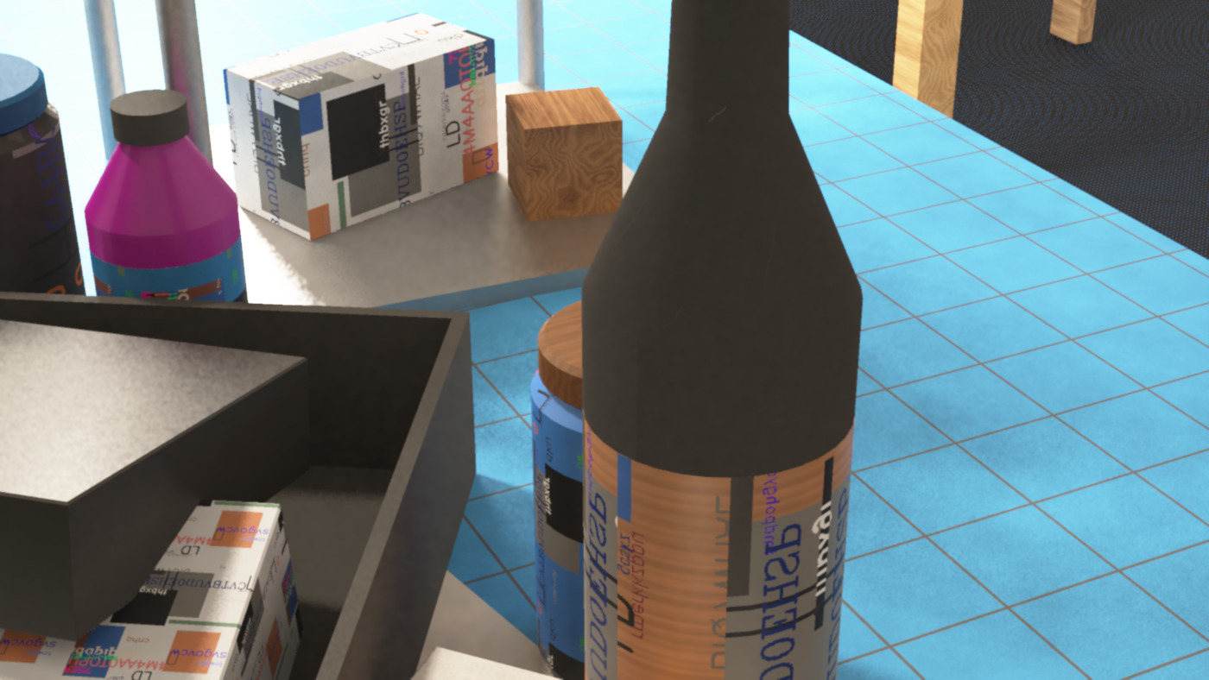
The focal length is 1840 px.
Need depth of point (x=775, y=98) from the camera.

46.1 cm.

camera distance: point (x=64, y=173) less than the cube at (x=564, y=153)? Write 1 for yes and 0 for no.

1

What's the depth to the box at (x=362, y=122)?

94.0 cm.

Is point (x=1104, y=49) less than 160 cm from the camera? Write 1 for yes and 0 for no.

0

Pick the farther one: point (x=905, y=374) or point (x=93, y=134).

Point (x=93, y=134).

